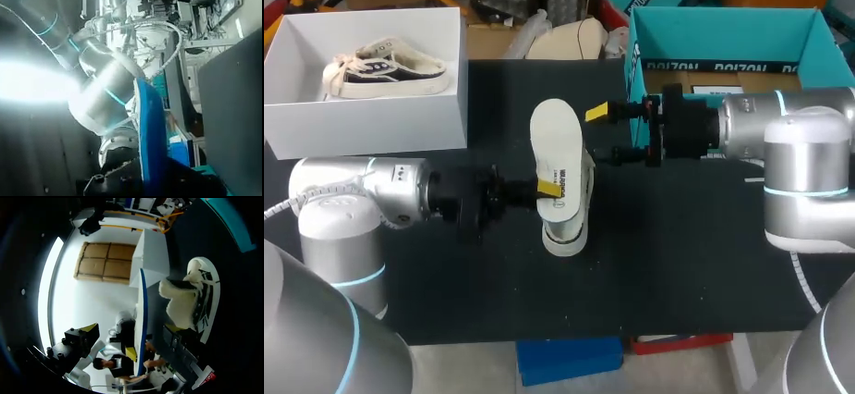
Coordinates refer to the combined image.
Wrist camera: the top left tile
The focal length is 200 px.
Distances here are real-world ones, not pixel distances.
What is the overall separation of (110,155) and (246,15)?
1631 millimetres

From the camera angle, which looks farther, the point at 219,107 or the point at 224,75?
the point at 219,107

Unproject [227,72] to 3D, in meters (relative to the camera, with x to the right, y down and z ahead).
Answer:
(0.214, -0.055, 0.397)

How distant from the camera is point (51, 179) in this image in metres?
2.659

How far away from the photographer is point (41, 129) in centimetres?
268.8

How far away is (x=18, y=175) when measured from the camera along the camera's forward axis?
6.780 ft

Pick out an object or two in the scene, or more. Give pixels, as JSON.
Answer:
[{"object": "insole", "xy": [146, 161]}]

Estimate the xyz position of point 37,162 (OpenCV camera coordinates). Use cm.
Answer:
(-134.8, 92.5, 246.5)

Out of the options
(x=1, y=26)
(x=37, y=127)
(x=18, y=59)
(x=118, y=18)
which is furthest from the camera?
(x=37, y=127)

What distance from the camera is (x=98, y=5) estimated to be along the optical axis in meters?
1.697

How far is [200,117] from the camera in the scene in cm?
127.7

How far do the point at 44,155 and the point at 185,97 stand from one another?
7.616ft

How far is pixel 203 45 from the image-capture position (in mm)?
1153

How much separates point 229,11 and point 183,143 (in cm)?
127.5

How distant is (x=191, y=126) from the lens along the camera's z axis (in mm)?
1280

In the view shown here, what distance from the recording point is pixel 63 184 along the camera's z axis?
2.903 metres

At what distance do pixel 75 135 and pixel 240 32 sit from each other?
10.442 feet

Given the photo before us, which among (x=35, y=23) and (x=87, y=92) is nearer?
(x=87, y=92)
